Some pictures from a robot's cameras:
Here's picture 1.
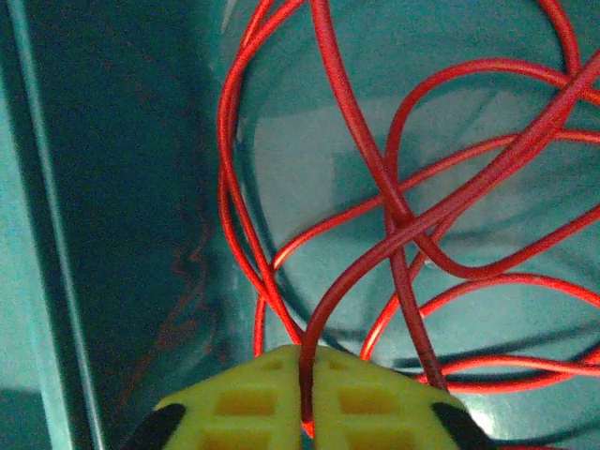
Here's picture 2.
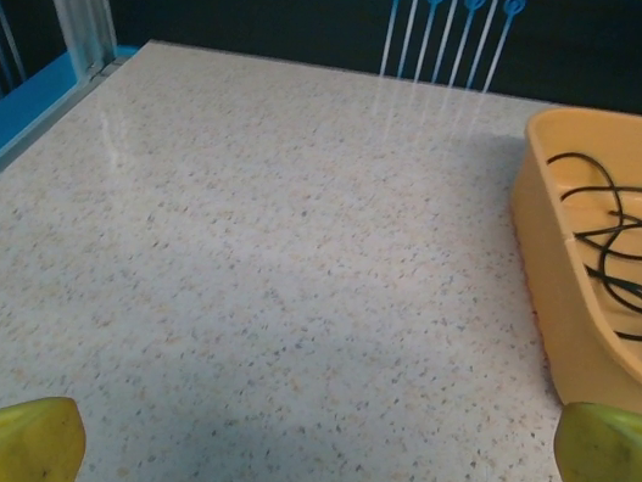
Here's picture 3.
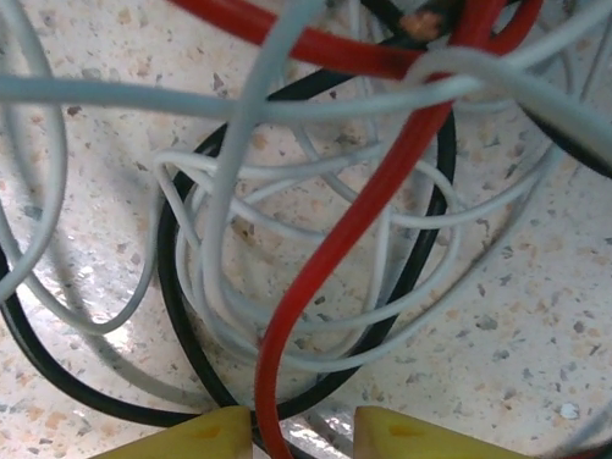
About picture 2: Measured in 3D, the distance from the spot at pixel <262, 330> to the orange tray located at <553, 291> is 6.1 inches.
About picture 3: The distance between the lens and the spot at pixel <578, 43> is 3.5 inches.
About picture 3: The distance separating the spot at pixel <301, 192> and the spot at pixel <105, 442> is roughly 2.6 inches.
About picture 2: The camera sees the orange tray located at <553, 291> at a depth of 9.8 inches.
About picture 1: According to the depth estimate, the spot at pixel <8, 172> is 2.6 inches from the camera.
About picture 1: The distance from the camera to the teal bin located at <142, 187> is 3.7 inches.
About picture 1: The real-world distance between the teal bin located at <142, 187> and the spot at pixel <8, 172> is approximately 1.2 inches.
